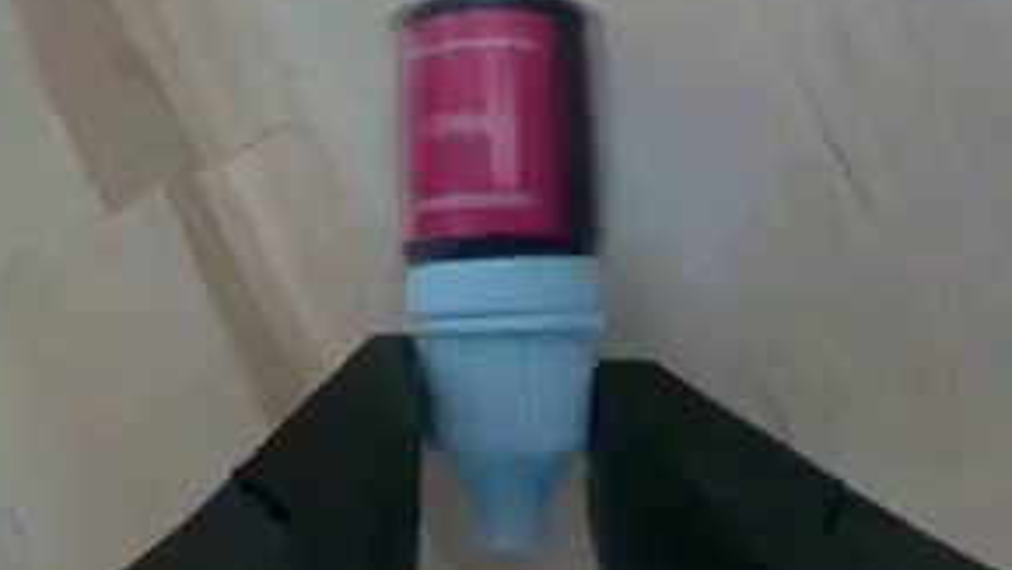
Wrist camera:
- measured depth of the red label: 0.099 metres.
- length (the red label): 0.020 metres.
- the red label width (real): 0.013 metres.
